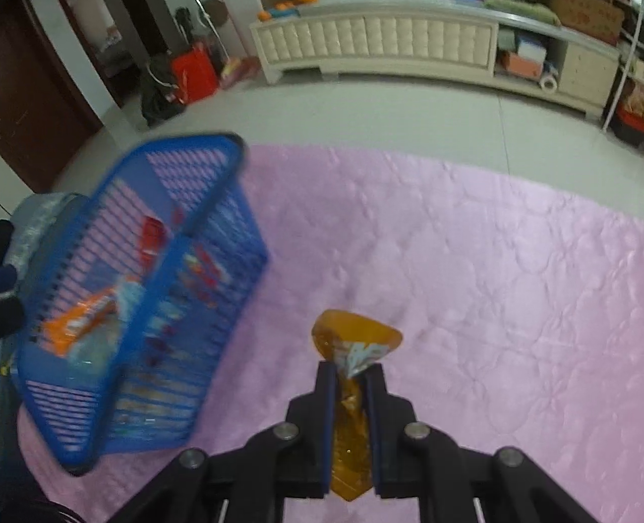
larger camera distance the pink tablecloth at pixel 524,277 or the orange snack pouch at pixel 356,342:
The pink tablecloth
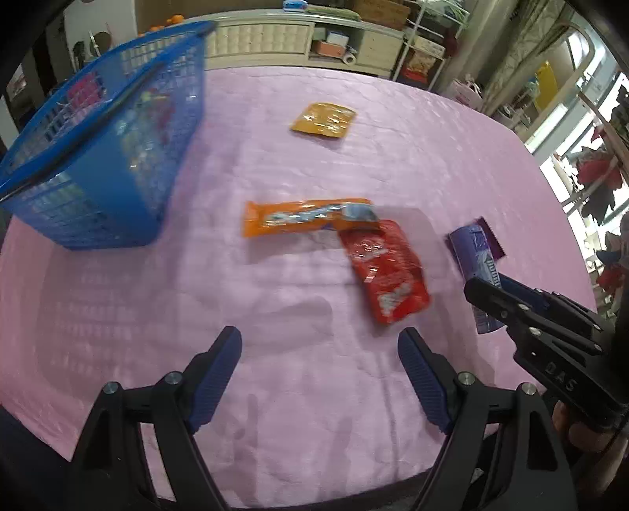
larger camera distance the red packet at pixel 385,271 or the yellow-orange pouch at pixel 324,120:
The yellow-orange pouch
